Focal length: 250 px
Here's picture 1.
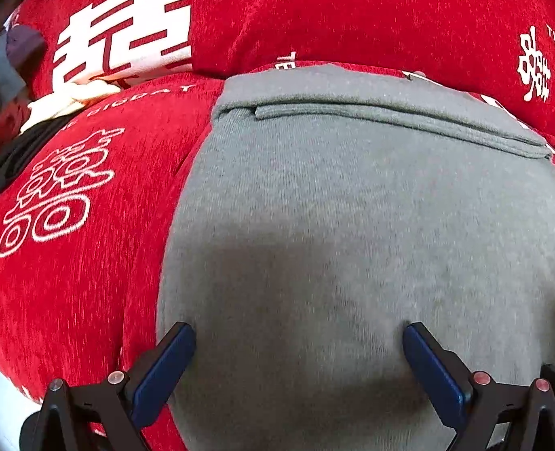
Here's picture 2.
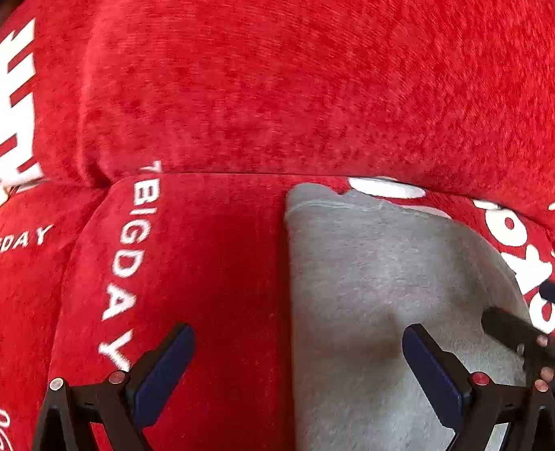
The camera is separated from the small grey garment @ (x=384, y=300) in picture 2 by 14.0 cm.
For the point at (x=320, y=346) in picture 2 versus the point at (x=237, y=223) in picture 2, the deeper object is the point at (x=237, y=223) in picture 2.
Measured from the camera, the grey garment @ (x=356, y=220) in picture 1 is 13.4 cm away.
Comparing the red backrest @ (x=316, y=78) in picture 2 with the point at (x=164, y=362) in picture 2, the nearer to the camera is the point at (x=164, y=362) in picture 2.
